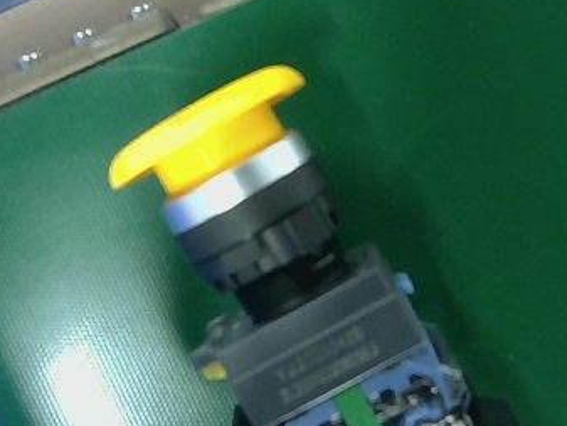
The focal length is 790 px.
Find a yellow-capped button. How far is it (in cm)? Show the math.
Location: (224, 127)
Edge pixels: (192, 105), (227, 166)
Size in pixels = √((227 - 192)² + (166 - 105)²) = 70 px
Real size ≈ 1.2 cm
Distance = focal length × real size / size in pixels = 790 × 1.2 / 70 = 13.5 cm
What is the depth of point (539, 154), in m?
0.191
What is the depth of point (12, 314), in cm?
18.6
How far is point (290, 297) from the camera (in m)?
0.139
